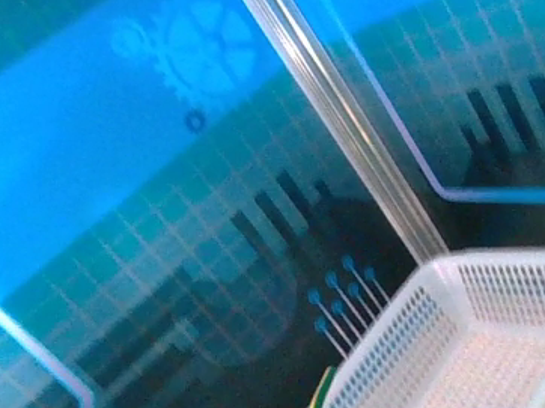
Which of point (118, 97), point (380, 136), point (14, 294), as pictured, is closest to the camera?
point (14, 294)

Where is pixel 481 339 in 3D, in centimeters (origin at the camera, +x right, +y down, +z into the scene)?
(27.0, 17.5, 73.5)

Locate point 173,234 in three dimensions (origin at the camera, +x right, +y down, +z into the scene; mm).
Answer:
(-124, 39, 758)

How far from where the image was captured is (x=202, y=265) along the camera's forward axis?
773 millimetres

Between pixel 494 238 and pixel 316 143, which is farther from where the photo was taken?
pixel 316 143

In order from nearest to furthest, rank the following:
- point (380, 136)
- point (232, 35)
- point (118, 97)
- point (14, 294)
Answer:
point (14, 294), point (118, 97), point (232, 35), point (380, 136)

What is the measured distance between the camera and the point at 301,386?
836 mm

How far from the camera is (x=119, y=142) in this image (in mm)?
728

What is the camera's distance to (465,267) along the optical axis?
0.732m

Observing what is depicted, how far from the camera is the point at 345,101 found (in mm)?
823

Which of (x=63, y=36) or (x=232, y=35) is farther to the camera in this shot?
(x=232, y=35)

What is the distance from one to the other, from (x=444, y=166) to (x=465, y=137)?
74 mm

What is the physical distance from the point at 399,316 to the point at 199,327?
262 millimetres

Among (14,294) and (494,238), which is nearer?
(14,294)

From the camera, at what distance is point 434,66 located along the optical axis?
0.667 m

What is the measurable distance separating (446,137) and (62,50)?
0.463 meters

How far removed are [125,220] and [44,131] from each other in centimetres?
13.5

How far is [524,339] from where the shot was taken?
27.09 inches

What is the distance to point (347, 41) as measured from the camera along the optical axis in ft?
2.489

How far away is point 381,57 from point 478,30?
15.8 centimetres

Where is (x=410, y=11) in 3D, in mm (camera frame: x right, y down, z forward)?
(147, -204, 639)

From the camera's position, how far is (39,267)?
0.694 meters

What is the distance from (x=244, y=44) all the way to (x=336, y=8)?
131 millimetres
